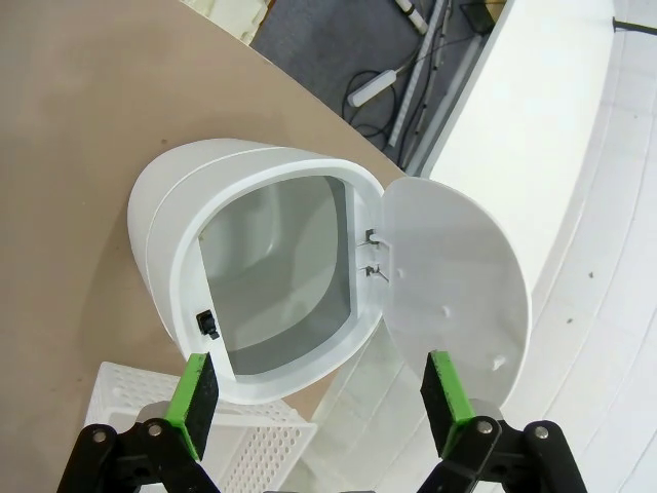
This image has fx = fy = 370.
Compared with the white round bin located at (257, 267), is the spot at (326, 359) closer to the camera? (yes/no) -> Yes
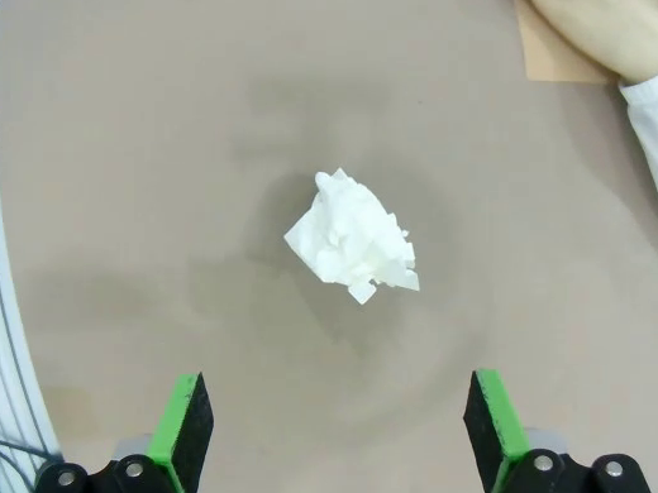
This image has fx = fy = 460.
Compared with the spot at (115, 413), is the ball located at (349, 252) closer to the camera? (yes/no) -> Yes
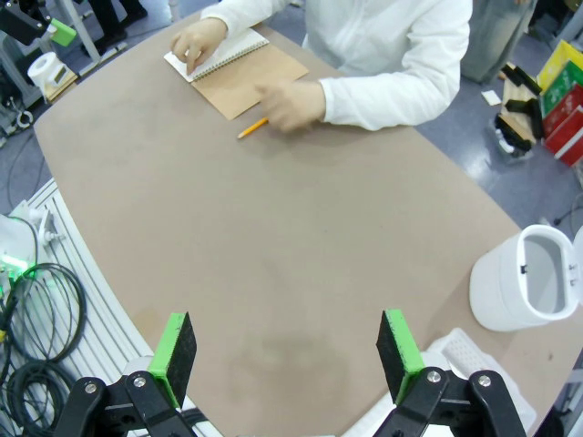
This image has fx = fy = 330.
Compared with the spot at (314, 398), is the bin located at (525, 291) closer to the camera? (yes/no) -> Yes
